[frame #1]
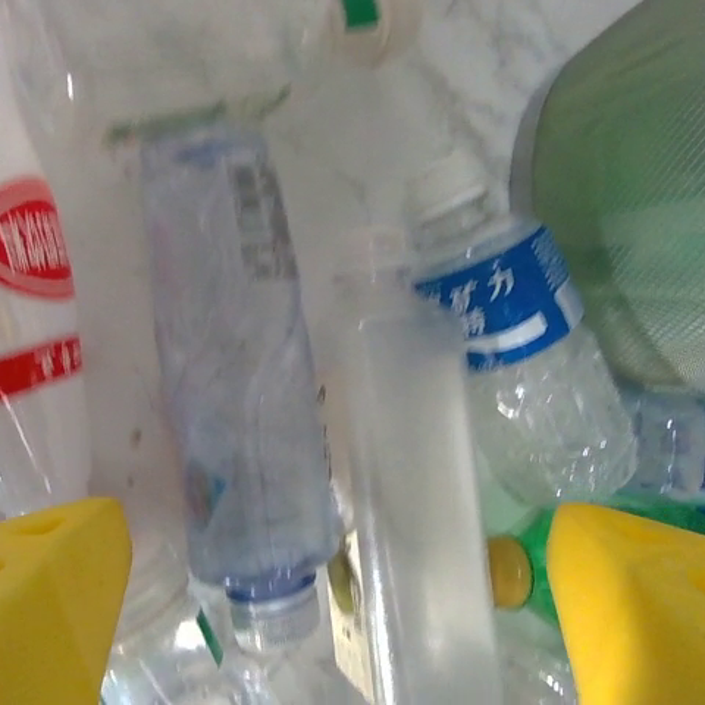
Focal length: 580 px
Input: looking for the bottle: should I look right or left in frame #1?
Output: right
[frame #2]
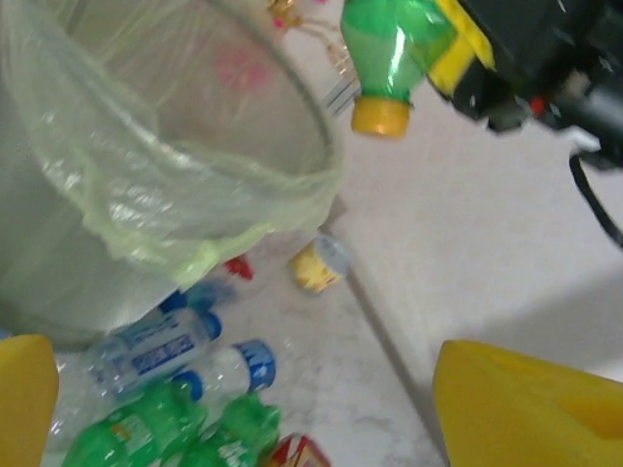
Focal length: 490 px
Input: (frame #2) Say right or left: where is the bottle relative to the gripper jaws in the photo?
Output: left
